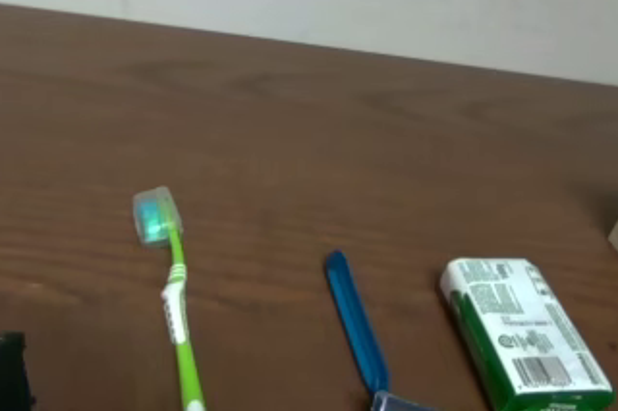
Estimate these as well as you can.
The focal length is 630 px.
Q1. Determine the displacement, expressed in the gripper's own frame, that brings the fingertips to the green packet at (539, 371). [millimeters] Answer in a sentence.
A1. Move 104 mm to the right, 151 mm down and 142 mm forward.

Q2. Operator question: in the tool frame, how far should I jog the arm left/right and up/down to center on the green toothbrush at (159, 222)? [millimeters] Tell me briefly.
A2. Move 86 mm to the left and 121 mm down.

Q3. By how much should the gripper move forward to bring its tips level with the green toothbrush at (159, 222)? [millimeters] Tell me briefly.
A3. Roughly 219 mm ahead of the tips.

